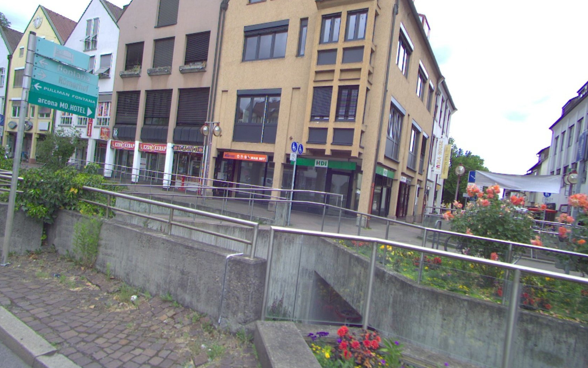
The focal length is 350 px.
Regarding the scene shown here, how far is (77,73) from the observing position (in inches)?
189

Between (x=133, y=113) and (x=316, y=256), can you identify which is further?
(x=133, y=113)

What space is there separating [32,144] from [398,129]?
44.4m

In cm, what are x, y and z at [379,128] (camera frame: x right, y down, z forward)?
(385, -240, 1578)

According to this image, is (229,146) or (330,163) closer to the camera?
(330,163)

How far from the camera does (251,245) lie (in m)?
11.2

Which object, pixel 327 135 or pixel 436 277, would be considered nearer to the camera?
pixel 436 277

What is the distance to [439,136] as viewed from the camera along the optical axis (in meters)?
28.9

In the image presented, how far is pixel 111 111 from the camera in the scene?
2580 cm

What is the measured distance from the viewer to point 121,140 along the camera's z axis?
86.5 ft

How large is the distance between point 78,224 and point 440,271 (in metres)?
6.21

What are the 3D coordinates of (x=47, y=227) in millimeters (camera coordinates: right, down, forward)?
(-3585, 607, 5043)

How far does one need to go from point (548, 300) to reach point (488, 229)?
4.30 feet

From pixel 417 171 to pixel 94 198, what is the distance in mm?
22010

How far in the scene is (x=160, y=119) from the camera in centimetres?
2552

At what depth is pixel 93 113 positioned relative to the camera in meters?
4.95

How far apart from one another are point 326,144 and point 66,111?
39.8 feet

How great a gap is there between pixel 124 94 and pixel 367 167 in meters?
20.0

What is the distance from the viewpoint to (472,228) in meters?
6.30

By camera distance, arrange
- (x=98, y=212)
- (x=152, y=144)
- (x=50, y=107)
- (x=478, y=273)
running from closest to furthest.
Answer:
(x=50, y=107), (x=98, y=212), (x=478, y=273), (x=152, y=144)

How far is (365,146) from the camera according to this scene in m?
15.7

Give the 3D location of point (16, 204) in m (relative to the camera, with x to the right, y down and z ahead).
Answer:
(-3.74, 0.27, 4.68)

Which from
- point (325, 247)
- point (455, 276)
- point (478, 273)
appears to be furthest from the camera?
point (325, 247)
